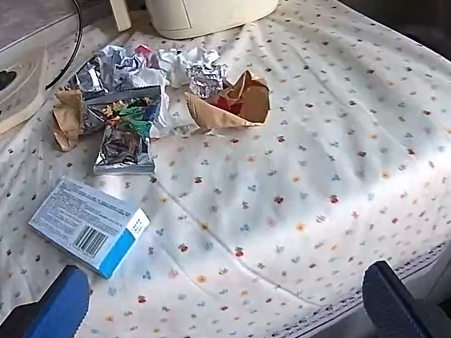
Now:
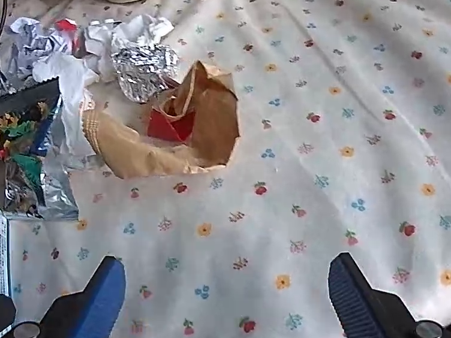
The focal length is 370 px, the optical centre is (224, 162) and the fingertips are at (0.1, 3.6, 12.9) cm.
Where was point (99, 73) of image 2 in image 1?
[170, 82]
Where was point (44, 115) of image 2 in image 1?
[149, 103]
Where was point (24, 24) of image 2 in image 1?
[112, 50]
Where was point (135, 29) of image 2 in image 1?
[194, 55]
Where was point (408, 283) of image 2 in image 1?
[363, 177]
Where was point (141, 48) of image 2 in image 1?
[205, 65]
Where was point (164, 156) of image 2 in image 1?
[232, 116]
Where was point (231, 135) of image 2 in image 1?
[265, 109]
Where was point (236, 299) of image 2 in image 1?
[271, 189]
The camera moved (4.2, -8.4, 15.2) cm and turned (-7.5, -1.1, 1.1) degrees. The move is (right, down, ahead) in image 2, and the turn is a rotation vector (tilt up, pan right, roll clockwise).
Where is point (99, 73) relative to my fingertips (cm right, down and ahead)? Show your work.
In image 1: (170, 82)
Lens distortion: too large to triangulate
Estimated depth ≈ 28.7 cm
Right of the camera ≈ -10.3 cm
Down from the camera ≈ -7.4 cm
Offset = (right, down, depth) − fingertips = (-10.3, -7.4, 28.7) − (0.1, 3.6, 12.9) = (-10.4, -11.0, 15.8) cm
Between the fingers? no
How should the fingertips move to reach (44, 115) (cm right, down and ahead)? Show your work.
In image 1: (149, 103)
Lens distortion: too large to triangulate
Estimated depth ≈ 18.6 cm
Right of the camera ≈ -9.9 cm
Down from the camera ≈ -2.6 cm
Offset = (right, down, depth) − fingertips = (-9.9, -2.6, 18.6) − (0.1, 3.6, 12.9) = (-10.0, -6.2, 5.7) cm
Between the fingers? no
